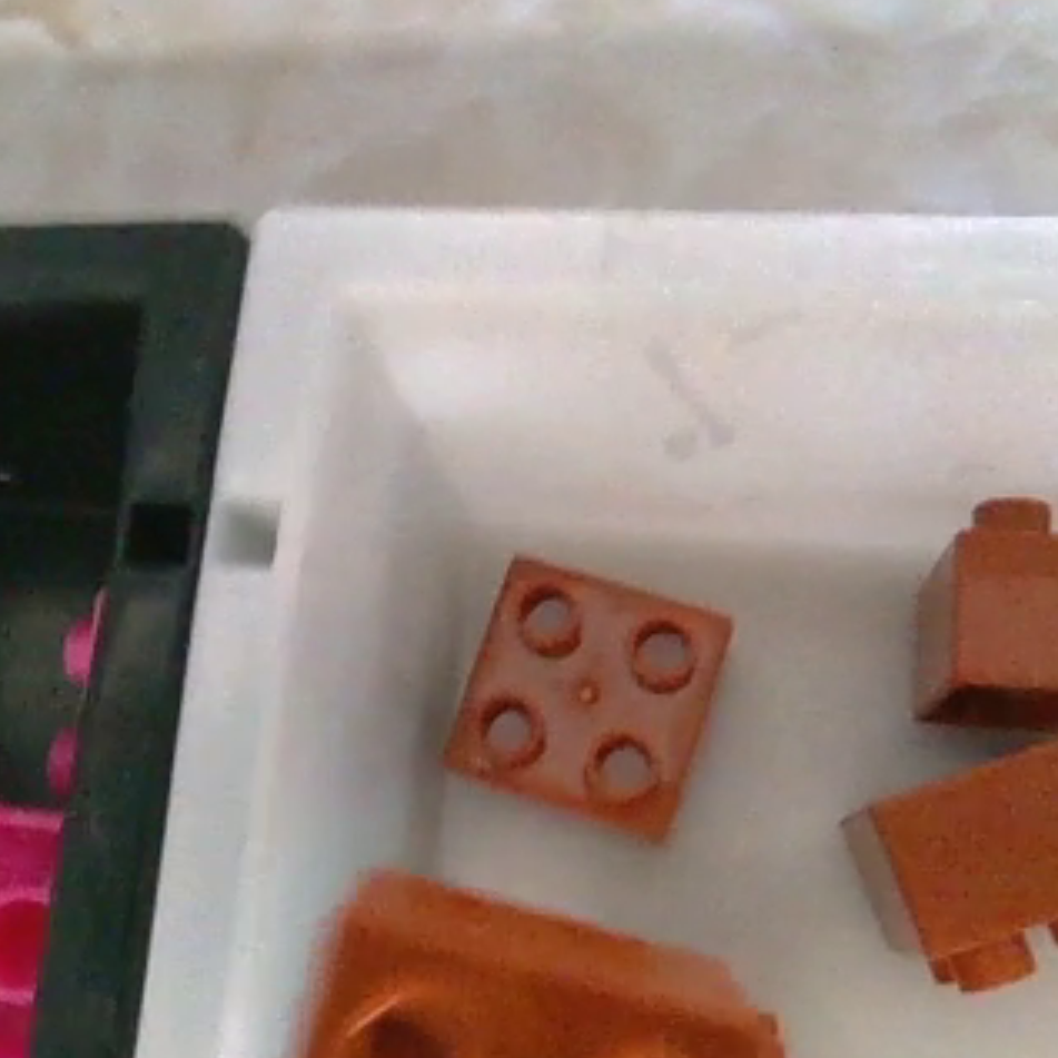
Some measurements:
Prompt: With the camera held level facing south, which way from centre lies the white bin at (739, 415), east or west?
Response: west

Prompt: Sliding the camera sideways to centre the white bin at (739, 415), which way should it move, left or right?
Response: right

